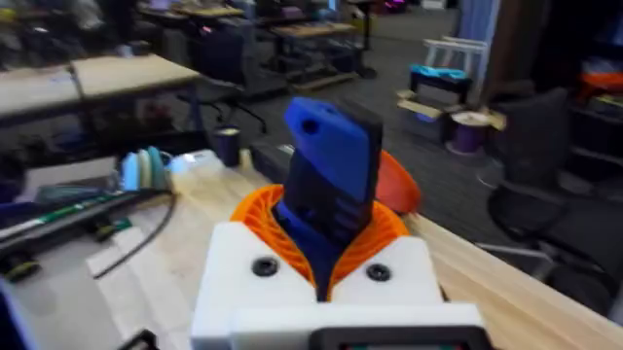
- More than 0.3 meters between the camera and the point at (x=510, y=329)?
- yes
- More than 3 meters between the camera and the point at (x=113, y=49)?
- no
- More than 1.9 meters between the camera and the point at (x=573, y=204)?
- no
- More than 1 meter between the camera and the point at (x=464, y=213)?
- yes
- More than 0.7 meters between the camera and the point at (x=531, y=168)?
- yes
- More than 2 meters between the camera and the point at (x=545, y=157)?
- no
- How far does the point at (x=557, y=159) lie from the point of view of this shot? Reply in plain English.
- Its depth is about 1.28 meters.
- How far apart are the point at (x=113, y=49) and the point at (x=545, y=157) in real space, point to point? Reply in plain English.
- Estimated: 2.14 meters.
